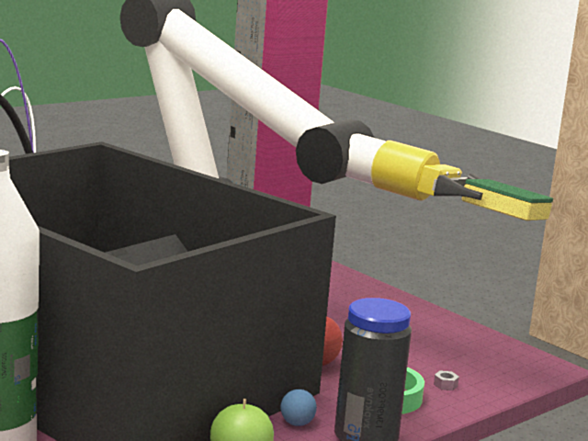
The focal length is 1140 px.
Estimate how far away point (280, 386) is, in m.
1.284
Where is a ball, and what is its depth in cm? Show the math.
Pixel: (299, 407)
Edge pixels: (281, 407), (316, 407)
Span in the image = 316 - 281 = 35 px
True span ≈ 3.8 cm
Distance = focal length × true span / span in the image = 1140 × 3.8 / 35 = 123.8 cm
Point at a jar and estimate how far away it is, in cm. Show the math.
Pixel: (373, 370)
Edge pixels: (340, 367), (406, 373)
Span in the image = √((406 - 340)² + (373 - 367)²) = 66 px
True span ≈ 7.0 cm
Distance = focal length × true span / span in the image = 1140 × 7.0 / 66 = 120.9 cm
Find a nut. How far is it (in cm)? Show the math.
Pixel: (446, 380)
Edge pixels: (434, 380), (457, 380)
Span in the image = 457 - 434 = 23 px
True span ≈ 2.9 cm
Distance = focal length × true span / span in the image = 1140 × 2.9 / 23 = 143.7 cm
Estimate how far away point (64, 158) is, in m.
1.467
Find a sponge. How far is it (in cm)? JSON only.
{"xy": [510, 199], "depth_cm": 135.3}
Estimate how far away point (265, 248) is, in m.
1.199
